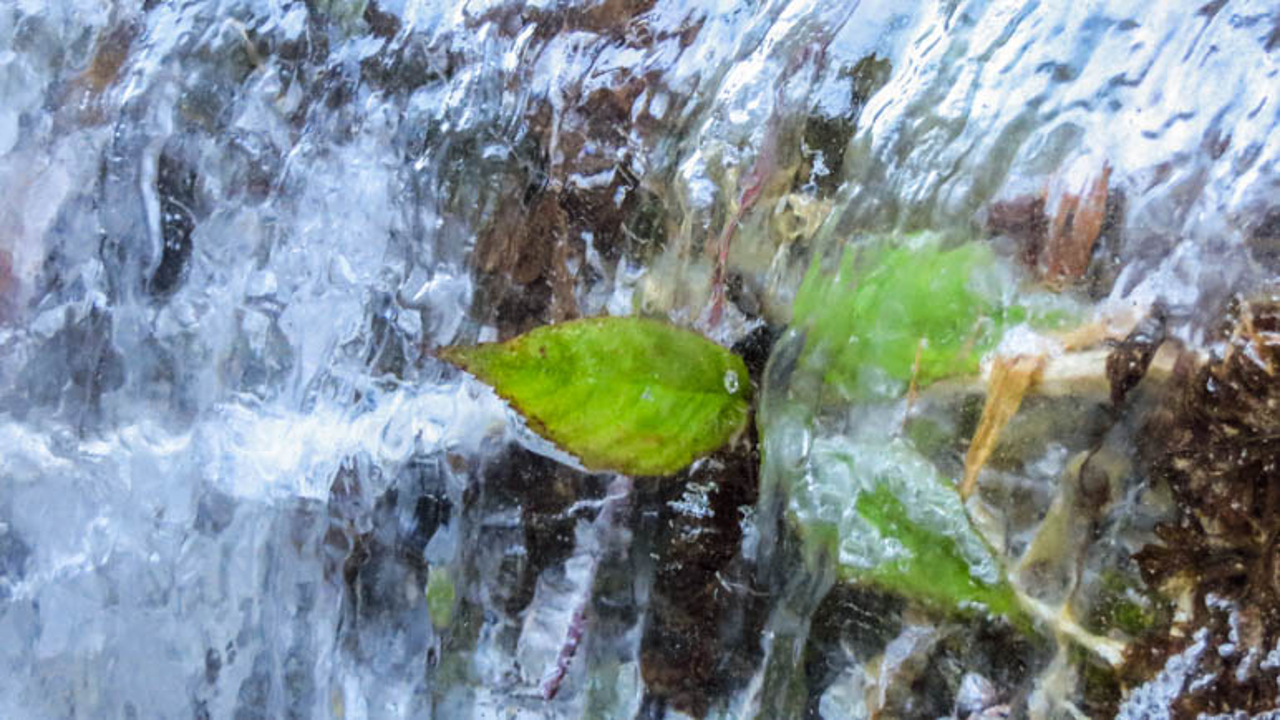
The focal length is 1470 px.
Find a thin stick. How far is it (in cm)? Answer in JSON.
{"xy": [589, 586], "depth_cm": 26.5}
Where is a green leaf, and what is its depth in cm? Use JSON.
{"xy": [619, 390], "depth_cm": 25.4}
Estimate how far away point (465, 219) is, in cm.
27.4
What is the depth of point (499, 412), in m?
0.267
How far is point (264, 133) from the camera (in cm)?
28.4
